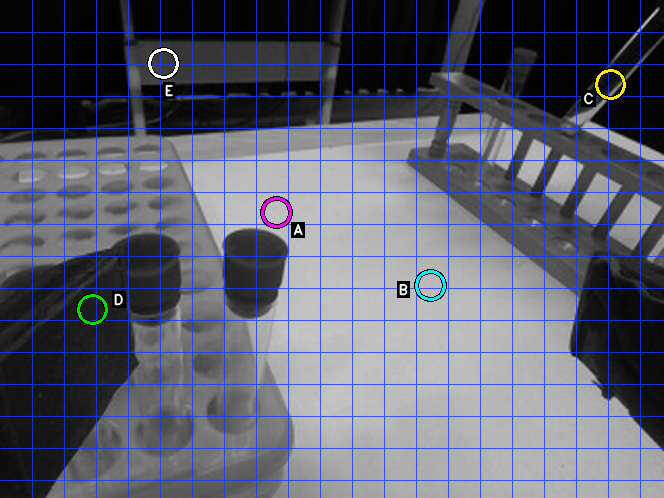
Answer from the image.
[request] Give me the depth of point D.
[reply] roughly 71 millimetres
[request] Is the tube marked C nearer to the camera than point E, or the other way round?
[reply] the tube marked C
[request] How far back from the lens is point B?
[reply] roughly 296 millimetres
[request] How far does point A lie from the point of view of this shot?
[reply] roughly 338 millimetres
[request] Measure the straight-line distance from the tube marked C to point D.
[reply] roughly 322 millimetres
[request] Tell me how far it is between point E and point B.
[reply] roughly 1566 millimetres
